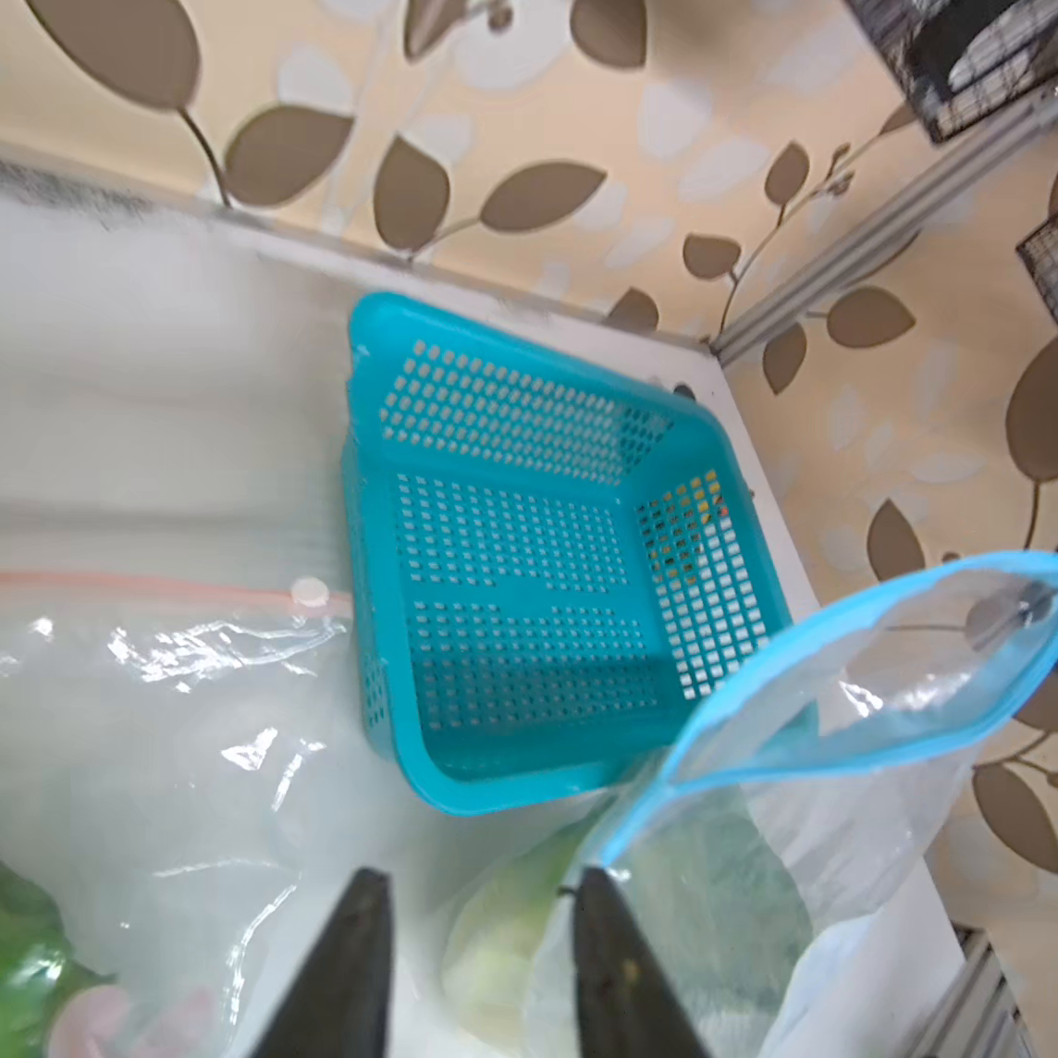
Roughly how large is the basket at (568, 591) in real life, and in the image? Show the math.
True size ≈ 26.2 cm
Edge pixels: (549, 349), (587, 791)
Apparent size = √((587 - 549)² + (791 - 349)²) = 444 px
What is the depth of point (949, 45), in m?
0.320
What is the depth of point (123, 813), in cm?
27.7
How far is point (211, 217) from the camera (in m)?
0.438
